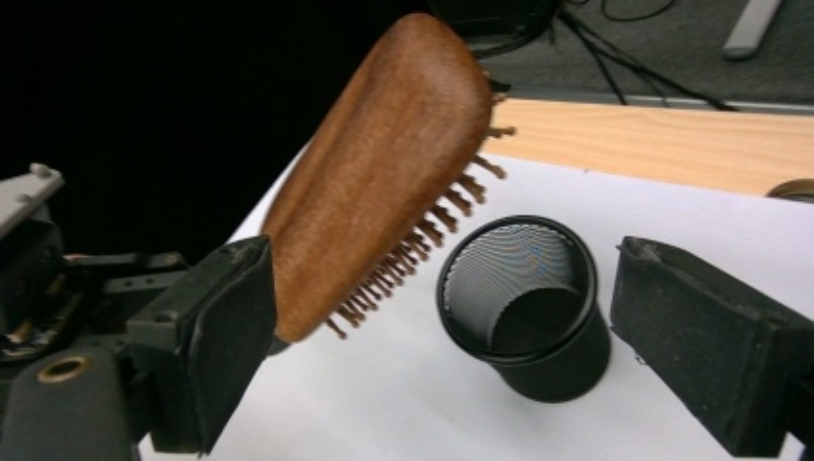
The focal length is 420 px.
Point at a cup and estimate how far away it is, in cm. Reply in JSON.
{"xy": [519, 308], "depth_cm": 31.8}
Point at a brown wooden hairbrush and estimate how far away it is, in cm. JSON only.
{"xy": [390, 150], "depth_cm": 12.7}
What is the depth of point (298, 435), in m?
0.356
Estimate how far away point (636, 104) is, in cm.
118.0
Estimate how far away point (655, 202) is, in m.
0.320
